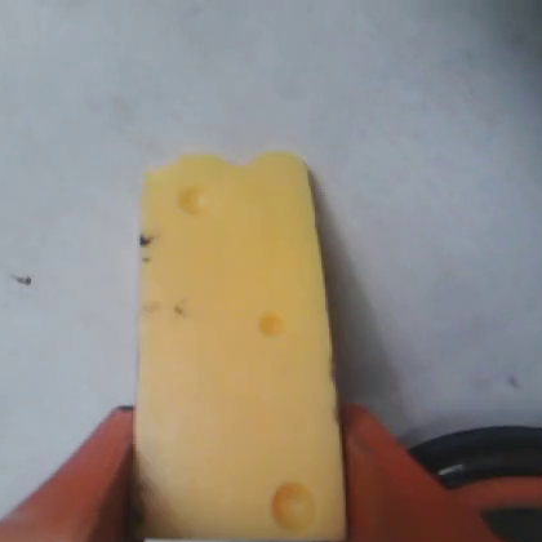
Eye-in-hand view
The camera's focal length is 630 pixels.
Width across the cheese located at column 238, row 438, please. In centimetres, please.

3.1 cm.

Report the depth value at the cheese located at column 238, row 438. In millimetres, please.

99 mm.

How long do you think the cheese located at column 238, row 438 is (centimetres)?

6.3 cm.

